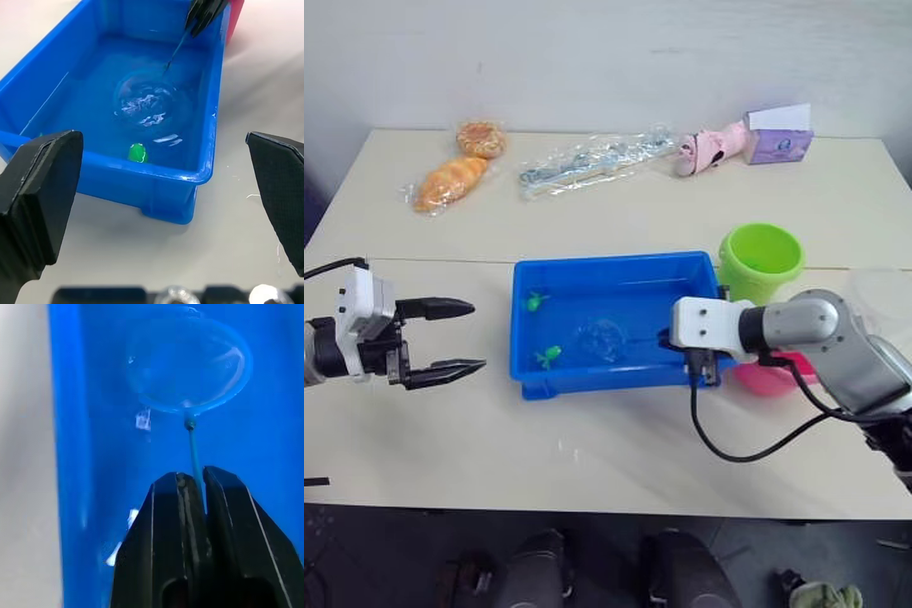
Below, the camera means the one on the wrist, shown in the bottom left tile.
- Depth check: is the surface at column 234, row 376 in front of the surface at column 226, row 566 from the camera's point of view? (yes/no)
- No.
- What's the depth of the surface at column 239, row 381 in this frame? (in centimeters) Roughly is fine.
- Close to 17 cm.
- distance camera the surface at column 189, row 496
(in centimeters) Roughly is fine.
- The camera is 7 cm from the surface at column 189, row 496.
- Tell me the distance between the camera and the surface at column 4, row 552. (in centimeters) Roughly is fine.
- The depth is 14 cm.
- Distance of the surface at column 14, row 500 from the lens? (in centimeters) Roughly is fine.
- It's roughly 15 cm from the lens.
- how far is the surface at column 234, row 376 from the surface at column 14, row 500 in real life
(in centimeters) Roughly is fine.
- Approximately 13 cm.
